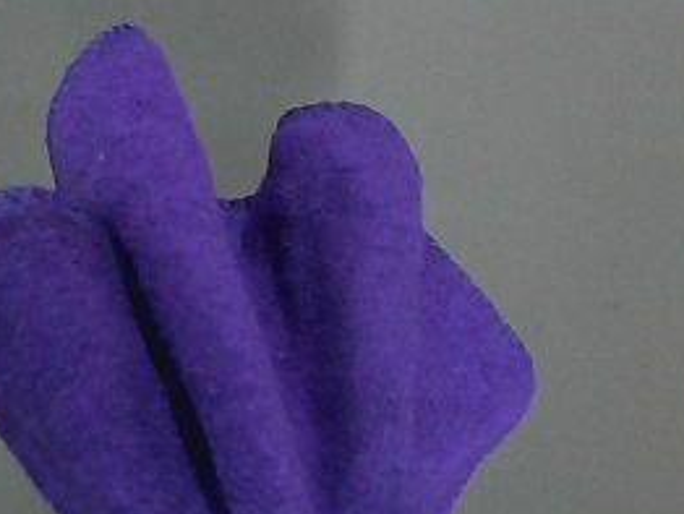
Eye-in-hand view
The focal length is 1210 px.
### What's the distance from my viewpoint to point (575, 379)? Roughly is fine.
521 mm

### camera to point (601, 165) distance pls
Roughly is fine.
517 mm

### What is the depth value of point (573, 43)? Roughly is fine.
512 mm

### Any idea how far point (374, 53) is from point (97, 16)? Roughly is fine.
115 mm

### What's the distance to point (593, 403) from the camera position? Roughly is fine.
523 mm

### Estimate how far point (573, 43) lies from point (251, 45) in the physical scene. Roughly is fine.
134 mm

### what's the real distance point (575, 379) to point (593, 403)
Roughly is fine.
12 mm

### Estimate the distance from the camera to point (251, 45). Roughly is fine.
492 mm

